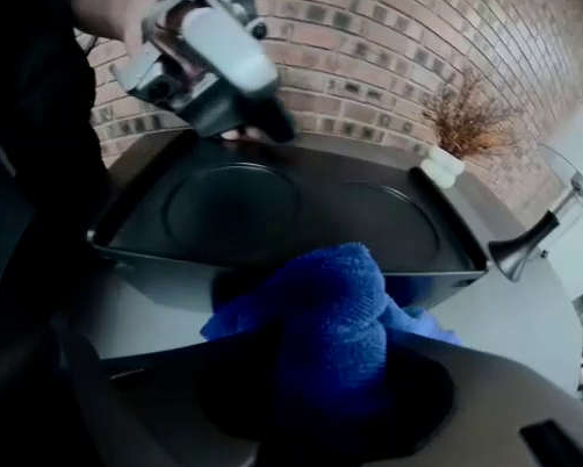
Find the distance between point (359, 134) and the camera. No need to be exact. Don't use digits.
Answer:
Fifty-two centimetres
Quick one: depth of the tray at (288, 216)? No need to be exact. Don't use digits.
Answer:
Eleven centimetres
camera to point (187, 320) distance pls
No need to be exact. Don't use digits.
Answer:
Twelve centimetres
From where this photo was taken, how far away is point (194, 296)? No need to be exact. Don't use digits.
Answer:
Eleven centimetres
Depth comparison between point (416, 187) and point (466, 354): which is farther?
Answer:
Point (416, 187)
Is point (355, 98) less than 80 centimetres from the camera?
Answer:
Yes
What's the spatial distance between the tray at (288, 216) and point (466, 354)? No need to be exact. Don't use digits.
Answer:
Eleven centimetres
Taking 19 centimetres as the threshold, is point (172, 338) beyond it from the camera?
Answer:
No
